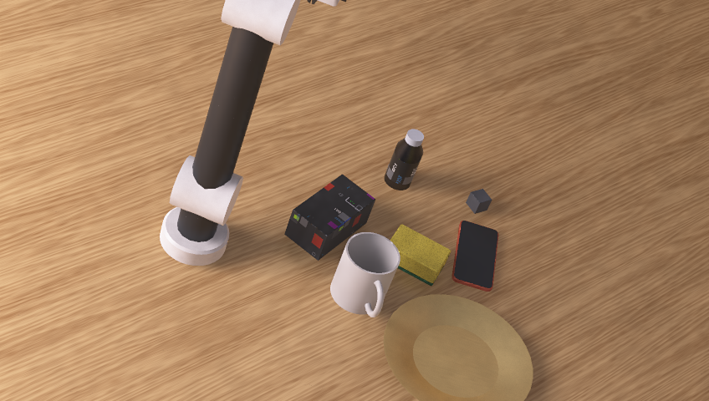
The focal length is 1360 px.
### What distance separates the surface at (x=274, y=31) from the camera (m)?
1.87

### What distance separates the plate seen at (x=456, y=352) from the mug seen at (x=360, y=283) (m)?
0.19

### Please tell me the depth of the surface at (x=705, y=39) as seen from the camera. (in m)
2.99

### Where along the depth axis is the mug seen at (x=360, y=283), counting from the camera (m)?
2.11

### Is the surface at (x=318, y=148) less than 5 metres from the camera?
Yes.

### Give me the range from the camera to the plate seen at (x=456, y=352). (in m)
2.16

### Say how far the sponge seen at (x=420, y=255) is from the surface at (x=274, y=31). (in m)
0.54

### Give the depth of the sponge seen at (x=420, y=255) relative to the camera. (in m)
2.24

